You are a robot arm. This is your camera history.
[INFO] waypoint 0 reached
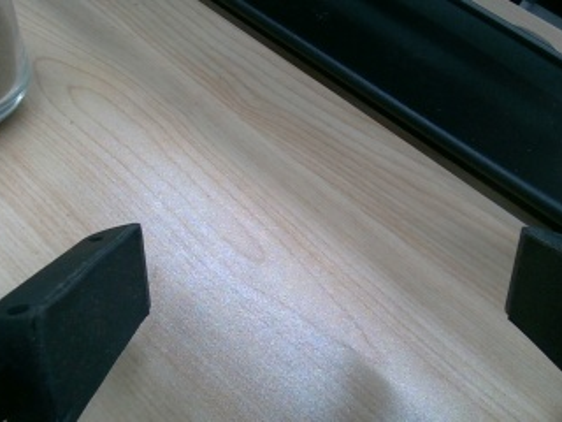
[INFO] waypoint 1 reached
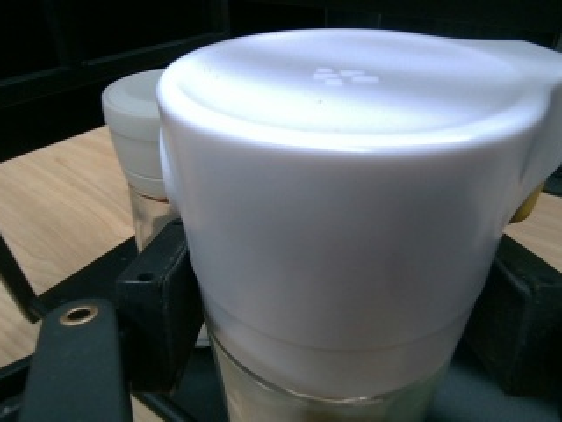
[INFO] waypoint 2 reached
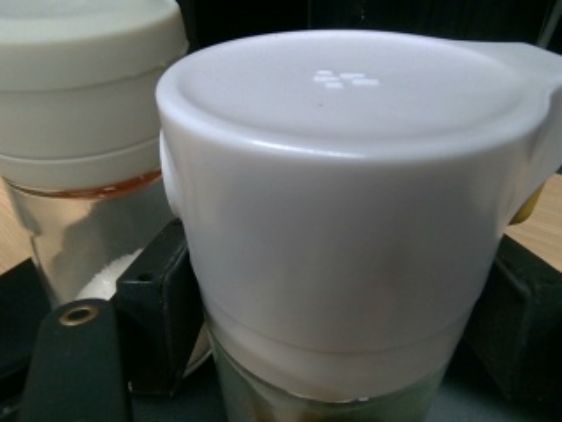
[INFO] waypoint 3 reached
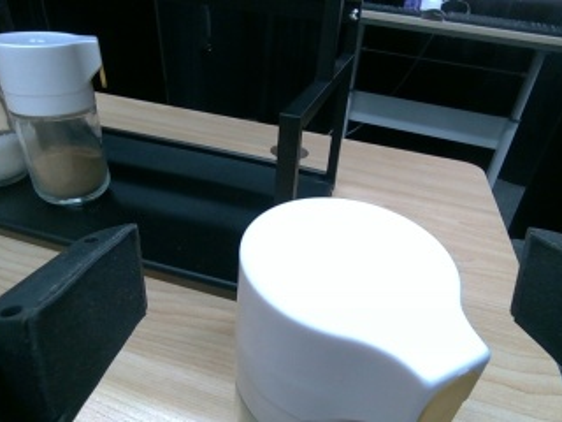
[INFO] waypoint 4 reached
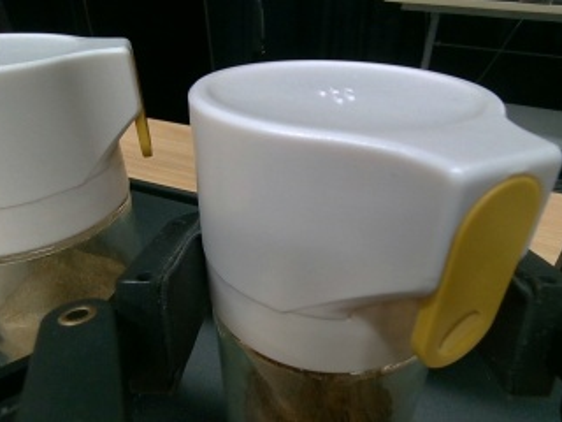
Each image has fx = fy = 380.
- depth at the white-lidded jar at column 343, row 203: 48 mm
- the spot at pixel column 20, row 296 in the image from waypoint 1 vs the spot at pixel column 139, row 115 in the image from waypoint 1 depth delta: 92 mm
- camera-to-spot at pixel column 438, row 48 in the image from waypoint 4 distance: 1548 mm
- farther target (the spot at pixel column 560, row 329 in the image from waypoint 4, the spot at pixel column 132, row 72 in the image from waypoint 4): the spot at pixel column 132, row 72 in the image from waypoint 4
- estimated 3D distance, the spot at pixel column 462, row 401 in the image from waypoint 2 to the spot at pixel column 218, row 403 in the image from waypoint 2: 99 mm
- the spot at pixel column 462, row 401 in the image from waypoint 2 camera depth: 153 mm
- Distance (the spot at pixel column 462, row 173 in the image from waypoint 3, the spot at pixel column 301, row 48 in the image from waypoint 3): 1691 mm
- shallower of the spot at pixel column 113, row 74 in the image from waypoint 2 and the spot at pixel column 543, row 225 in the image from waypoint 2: the spot at pixel column 113, row 74 in the image from waypoint 2
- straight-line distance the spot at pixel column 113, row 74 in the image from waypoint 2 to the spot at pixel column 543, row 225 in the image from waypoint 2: 290 mm
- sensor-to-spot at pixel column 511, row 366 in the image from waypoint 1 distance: 67 mm
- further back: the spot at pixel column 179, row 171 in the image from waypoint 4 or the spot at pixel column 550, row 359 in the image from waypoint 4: the spot at pixel column 179, row 171 in the image from waypoint 4
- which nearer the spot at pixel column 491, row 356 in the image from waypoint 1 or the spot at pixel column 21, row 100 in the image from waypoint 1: the spot at pixel column 491, row 356 in the image from waypoint 1
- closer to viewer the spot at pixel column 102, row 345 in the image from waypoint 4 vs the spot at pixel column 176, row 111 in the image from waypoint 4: the spot at pixel column 102, row 345 in the image from waypoint 4
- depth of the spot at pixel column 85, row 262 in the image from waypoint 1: 283 mm
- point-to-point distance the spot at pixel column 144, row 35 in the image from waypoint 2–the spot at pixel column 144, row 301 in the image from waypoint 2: 57 mm
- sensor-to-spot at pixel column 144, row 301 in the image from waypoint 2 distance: 67 mm
